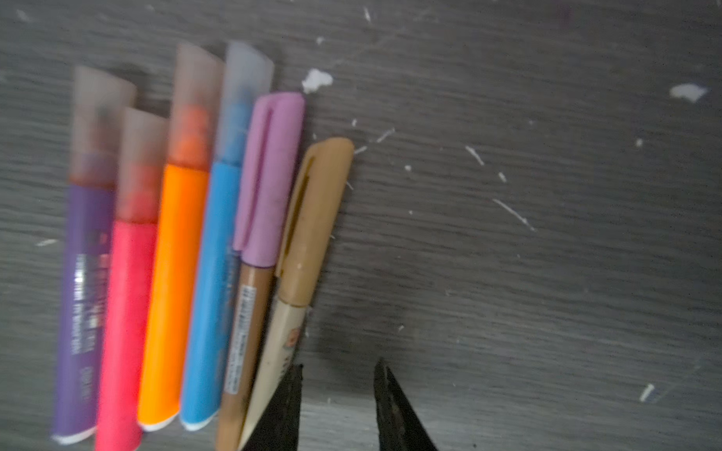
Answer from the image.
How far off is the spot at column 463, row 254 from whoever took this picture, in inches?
Around 4.3 inches.
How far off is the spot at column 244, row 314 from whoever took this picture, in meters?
That's 0.094 meters.
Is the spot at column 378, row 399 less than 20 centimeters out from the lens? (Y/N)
Y
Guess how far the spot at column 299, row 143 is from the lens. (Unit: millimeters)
97 millimeters.
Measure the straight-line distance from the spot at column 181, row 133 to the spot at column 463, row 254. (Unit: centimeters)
Looks like 11.1 centimeters.
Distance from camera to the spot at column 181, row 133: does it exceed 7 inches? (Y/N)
N
